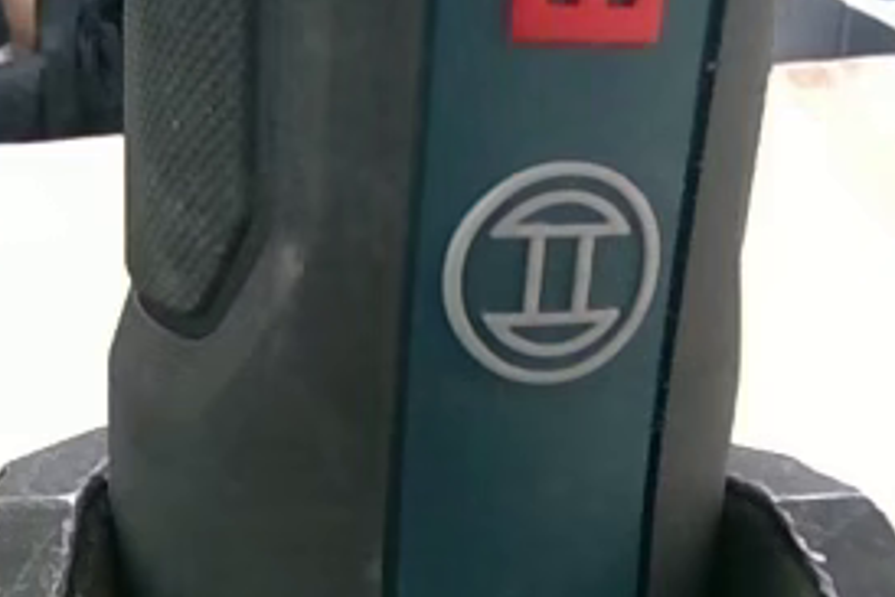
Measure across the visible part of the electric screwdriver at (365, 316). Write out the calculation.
True size ≈ 3.3 cm
Endpoints: (130, 309), (737, 329)
Apparent size = √((737 − 130)² + (329 − 309)²) = 607 px
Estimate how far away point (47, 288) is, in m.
0.512
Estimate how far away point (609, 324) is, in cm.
6.5
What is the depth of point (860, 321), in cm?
45.1
